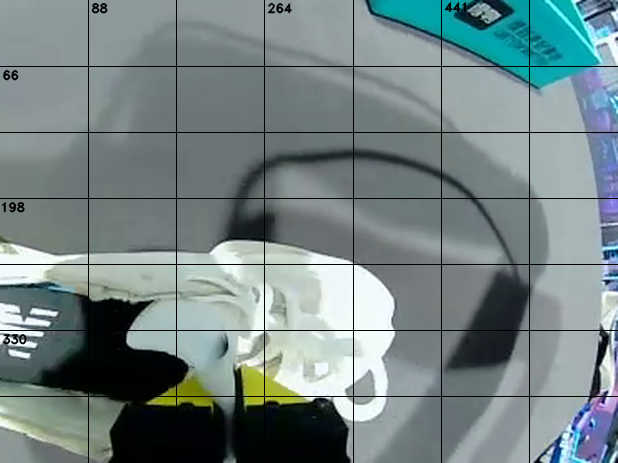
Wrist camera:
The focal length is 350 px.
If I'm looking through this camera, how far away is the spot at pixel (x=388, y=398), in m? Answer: 0.273 m
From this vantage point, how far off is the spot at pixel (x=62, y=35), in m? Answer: 0.180 m
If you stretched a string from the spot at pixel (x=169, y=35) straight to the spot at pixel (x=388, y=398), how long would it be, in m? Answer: 0.337 m
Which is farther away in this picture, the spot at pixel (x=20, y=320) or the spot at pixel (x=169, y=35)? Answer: The spot at pixel (x=169, y=35)
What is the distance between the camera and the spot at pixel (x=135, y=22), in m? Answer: 0.206 m
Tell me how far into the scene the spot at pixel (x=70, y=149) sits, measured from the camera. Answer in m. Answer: 0.182 m
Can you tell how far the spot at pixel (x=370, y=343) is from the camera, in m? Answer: 0.186 m
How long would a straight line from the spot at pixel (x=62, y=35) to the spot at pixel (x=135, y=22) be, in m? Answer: 0.057 m
